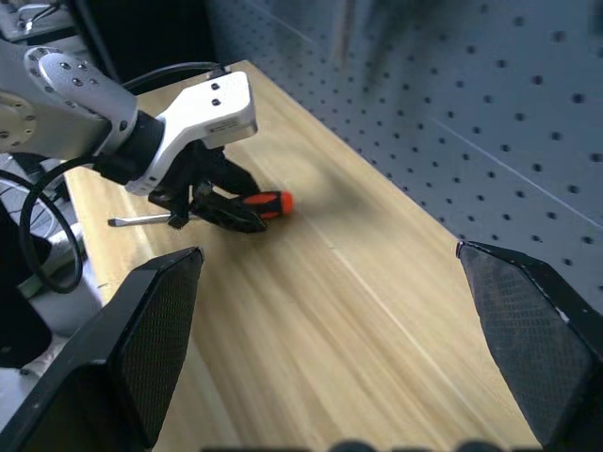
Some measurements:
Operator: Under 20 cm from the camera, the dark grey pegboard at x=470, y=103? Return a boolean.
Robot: false
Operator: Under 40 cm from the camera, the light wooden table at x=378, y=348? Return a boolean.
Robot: true
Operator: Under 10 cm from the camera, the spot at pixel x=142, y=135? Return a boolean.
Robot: false
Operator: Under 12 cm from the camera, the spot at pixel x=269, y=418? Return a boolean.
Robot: false
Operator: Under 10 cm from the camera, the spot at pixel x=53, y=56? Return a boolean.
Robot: false
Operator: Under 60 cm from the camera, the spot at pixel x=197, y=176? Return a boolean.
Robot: true
